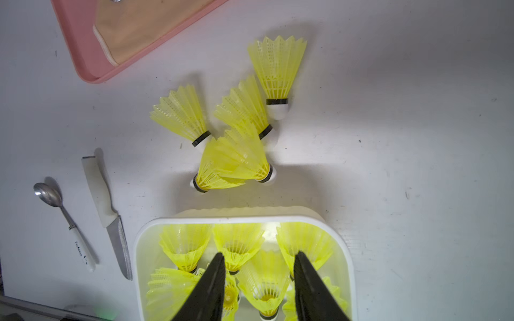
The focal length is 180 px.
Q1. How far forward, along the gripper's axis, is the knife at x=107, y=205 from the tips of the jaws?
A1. approximately 165mm

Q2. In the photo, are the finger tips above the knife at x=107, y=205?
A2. nope

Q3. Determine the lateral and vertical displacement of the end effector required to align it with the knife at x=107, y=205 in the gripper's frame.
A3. 242mm to the left / 104mm down

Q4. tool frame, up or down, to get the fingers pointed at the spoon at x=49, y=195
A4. down

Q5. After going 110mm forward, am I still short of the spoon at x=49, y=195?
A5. yep

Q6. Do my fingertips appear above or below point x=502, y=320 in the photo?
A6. above

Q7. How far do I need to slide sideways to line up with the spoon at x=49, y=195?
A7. 359mm to the left

